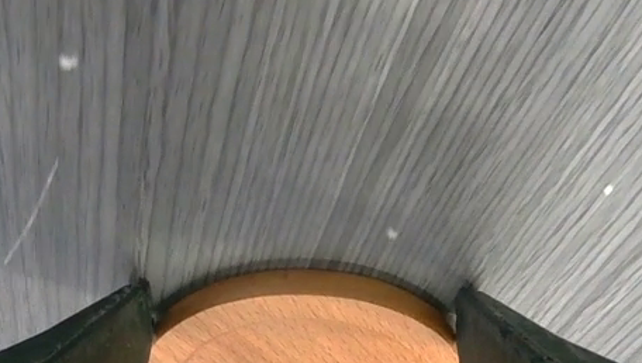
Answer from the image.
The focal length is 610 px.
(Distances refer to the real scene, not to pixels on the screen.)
How far from the spot at pixel (596, 165) is the spot at pixel (169, 89)? Roughly is fine. Don't use digits. Answer: three inches
How far from the spot at pixel (473, 79) is the spot at pixel (158, 24)? Roughly is fine. Don't use digits. Answer: two inches
How far from the spot at pixel (397, 234) is the spot at pixel (597, 286)? Roughly is fine. Don't use digits. Answer: two inches
farther from camera: the spot at pixel (158, 24) than the spot at pixel (397, 234)? (yes/no) Answer: no
